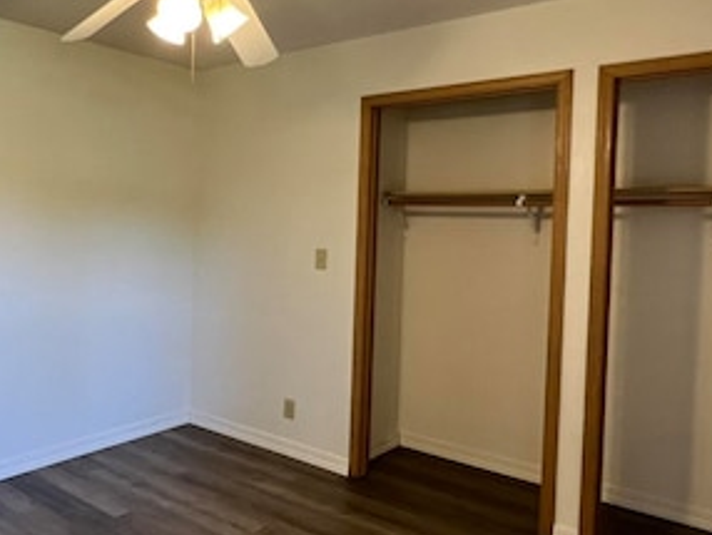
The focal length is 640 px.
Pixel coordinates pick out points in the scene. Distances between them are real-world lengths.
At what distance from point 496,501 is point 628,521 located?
0.57 meters

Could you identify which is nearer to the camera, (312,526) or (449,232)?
(312,526)

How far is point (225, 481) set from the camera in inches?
133

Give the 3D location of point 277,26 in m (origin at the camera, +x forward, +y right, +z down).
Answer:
(3.23, -0.42, -1.24)

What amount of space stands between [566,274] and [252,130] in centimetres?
192

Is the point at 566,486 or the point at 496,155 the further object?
the point at 496,155

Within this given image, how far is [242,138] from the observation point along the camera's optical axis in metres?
3.94

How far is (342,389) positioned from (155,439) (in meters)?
1.23

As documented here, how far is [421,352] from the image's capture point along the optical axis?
13.6 ft

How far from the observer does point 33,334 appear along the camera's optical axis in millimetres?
3180

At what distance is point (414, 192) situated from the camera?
3.92m

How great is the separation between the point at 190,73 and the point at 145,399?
2.13m

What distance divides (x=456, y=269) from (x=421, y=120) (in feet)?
3.01

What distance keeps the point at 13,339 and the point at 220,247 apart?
143 cm

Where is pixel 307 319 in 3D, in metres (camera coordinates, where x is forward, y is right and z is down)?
(3.76, -0.32, 0.29)

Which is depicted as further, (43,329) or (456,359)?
(456,359)

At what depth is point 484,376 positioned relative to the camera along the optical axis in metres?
3.98

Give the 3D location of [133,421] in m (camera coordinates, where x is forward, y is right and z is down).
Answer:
(3.84, -1.41, 0.97)

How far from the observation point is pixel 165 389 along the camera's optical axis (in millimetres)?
4062

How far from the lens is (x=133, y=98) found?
11.9 feet

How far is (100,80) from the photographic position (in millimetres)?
3418
